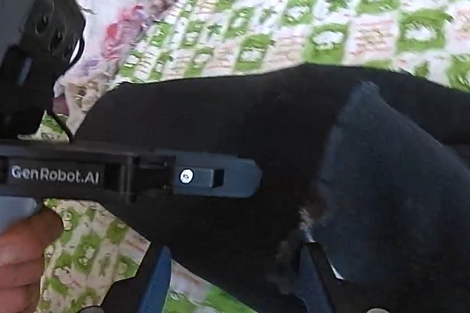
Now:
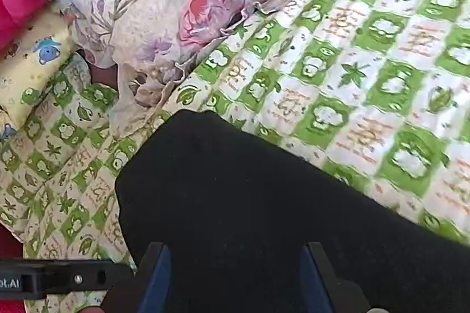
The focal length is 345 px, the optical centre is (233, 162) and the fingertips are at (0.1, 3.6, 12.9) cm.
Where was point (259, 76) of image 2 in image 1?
[159, 59]
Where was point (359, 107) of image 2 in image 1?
[219, 44]
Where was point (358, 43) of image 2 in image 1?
[216, 11]
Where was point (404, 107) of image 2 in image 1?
[244, 30]
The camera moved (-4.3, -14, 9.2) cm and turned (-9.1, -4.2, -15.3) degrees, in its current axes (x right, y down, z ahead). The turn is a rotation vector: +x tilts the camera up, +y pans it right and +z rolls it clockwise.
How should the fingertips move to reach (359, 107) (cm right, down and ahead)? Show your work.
Same point in image 1: (219, 44)
Lens distortion: small
Without the rotation = (219, 44) rotated by (9.1, 4.2, 15.3) degrees = (286, -17)
Shift in y = -17 - 107 = -124 px
Pixels from centre = -17 - 162 = -179 px
Depth = (focal length * move down - pixels from centre * move ahead) / shift = (345 * (-14) - (-179) * 9.2) / (-124) = (-4830 - (-1646.8)) / (-124) = -3183.2 / (-124) = 25.7 cm
Right of the camera ≈ 9.9 cm
Down from the camera ≈ -4.3 cm
Offset = (right, down, depth) - fingertips = (9.9, -4.3, 25.7) - (0.1, 3.6, 12.9) = (9.8, -7.9, 12.8) cm
Between the fingers? no
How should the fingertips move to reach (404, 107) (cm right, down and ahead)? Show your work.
Same point in image 1: (244, 30)
Lens distortion: large, but it has little effect on this depth
Without the rotation = (244, 30) rotated by (9.1, 4.2, 15.3) degrees = (316, -26)
Shift in y = -26 - 107 = -133 px
Pixels from centre = -26 - 162 = -188 px
Depth = (focal length * move down - pixels from centre * move ahead) / shift = (345 * (-14) - (-188) * 9.2) / (-133) = (-4830 - (-1729.6)) / (-133) = -3100.4 / (-133) = 23.3 cm
Right of the camera ≈ 12.8 cm
Down from the camera ≈ -4.1 cm
Offset = (right, down, depth) - fingertips = (12.8, -4.1, 23.3) - (0.1, 3.6, 12.9) = (12.7, -7.7, 10.4) cm
Between the fingers? no
